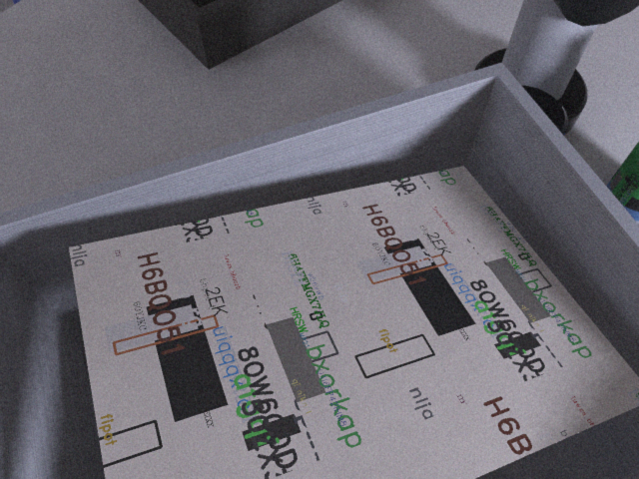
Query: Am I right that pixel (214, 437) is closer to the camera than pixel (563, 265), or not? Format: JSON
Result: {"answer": true}
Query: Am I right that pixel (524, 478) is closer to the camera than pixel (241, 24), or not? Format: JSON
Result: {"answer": true}
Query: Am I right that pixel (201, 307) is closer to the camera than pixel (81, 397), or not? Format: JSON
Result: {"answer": true}
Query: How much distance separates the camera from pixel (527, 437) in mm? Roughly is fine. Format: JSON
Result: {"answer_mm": 292}
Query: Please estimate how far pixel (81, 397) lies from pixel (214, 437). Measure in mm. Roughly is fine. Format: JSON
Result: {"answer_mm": 212}
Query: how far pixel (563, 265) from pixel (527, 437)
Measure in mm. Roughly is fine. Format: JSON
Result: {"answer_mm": 167}
